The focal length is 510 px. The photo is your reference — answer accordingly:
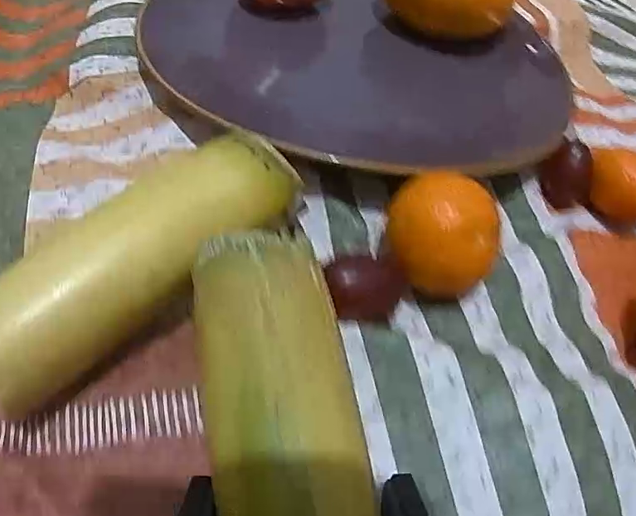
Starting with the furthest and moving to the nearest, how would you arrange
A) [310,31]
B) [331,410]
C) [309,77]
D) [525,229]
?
[310,31] > [309,77] > [525,229] > [331,410]

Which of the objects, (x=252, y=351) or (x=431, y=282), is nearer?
(x=252, y=351)

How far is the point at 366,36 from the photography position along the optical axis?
0.753 feet

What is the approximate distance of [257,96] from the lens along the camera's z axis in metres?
0.191

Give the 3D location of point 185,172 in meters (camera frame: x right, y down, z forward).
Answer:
(-0.036, -0.024, 0.137)

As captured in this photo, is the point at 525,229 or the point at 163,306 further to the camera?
the point at 525,229

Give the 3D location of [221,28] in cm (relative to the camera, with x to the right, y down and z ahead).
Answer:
(-4.2, -10.5, 21.1)

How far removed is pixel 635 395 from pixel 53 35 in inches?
11.28

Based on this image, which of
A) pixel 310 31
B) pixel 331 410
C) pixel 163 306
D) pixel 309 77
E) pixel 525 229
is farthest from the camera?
pixel 310 31

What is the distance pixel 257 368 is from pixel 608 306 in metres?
0.131

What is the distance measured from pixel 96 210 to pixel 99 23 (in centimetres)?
13.0

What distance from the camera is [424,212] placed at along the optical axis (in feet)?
0.467

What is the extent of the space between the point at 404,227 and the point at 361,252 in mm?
22

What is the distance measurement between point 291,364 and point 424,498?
51 mm

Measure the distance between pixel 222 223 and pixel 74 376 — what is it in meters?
0.056

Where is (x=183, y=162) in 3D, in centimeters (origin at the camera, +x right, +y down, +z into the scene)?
(-3.8, -2.8, 14.1)

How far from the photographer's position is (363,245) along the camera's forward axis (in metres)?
0.163

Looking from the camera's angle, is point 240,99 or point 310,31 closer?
point 240,99

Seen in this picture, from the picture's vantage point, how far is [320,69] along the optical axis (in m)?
0.209

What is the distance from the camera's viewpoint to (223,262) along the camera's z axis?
0.116 m

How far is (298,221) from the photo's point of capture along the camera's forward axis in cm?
16.3

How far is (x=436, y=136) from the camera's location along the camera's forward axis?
0.192 meters

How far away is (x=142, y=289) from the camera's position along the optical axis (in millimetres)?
121
